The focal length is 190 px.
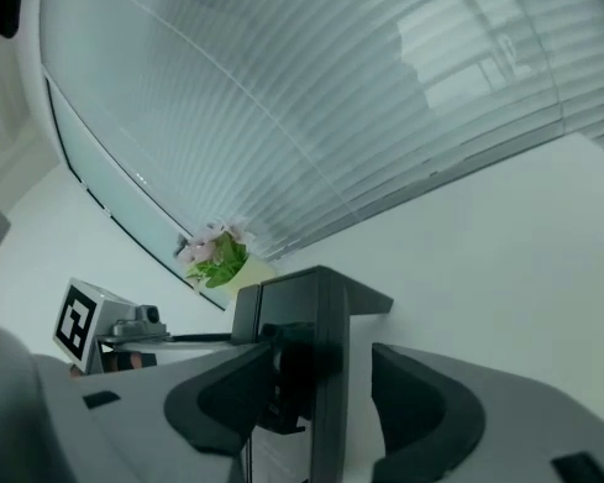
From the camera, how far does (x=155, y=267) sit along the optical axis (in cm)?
123.0

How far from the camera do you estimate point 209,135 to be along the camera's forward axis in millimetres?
341

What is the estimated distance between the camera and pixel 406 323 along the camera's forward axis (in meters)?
0.162

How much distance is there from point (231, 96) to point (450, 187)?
37.8 centimetres

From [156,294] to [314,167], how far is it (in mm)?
1508

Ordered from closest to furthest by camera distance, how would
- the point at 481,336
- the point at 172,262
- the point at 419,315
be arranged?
the point at 481,336 → the point at 419,315 → the point at 172,262

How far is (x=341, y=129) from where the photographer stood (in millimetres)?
254

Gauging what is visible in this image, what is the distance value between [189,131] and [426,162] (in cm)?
46.1

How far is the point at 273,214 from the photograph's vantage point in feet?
1.450

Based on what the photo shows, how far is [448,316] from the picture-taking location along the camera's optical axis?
5.13 inches

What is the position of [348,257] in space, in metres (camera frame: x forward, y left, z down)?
(0.298, -0.077, 0.026)

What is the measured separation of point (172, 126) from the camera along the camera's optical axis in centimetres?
35.1

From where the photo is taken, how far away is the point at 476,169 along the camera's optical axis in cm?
19.7

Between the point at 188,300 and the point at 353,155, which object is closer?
the point at 353,155

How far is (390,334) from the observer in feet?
0.549

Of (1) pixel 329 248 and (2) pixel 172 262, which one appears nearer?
(1) pixel 329 248

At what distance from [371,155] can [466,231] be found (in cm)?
17.6

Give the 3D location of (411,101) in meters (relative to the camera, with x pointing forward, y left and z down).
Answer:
(0.187, -0.138, -0.184)

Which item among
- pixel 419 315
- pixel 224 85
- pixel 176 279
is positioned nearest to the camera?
pixel 419 315

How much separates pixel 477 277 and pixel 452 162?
0.593 ft

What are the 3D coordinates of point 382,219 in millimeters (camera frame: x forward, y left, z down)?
(284, -129, -37)

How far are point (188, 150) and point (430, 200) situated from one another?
50.4cm

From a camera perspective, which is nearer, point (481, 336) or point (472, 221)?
point (481, 336)
